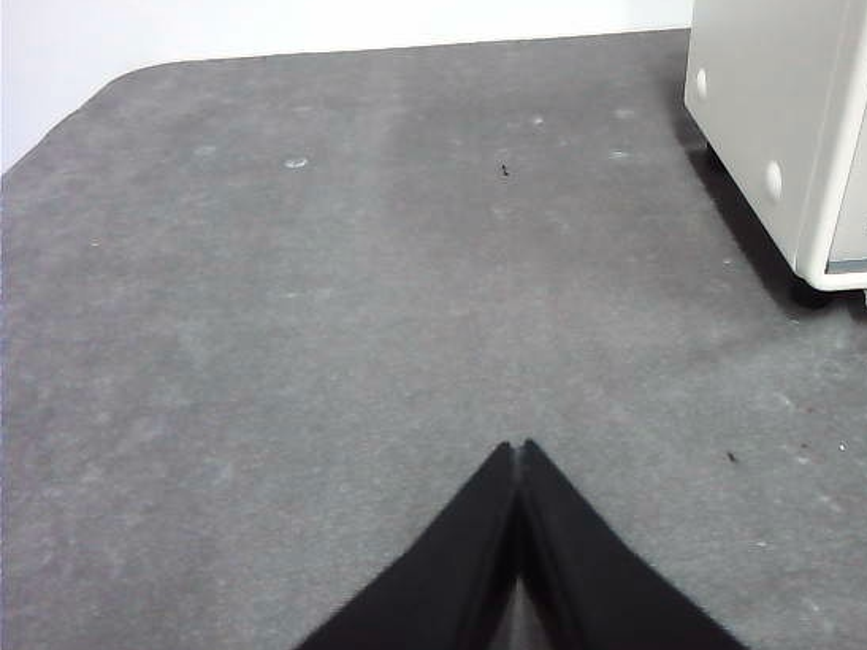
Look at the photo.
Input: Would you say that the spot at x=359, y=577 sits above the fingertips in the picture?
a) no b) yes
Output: a) no
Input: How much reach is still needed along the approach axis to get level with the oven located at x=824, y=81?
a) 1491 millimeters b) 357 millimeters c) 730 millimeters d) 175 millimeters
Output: d) 175 millimeters
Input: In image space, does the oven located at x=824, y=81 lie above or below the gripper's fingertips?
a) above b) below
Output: a) above
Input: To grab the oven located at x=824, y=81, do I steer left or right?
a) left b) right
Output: b) right
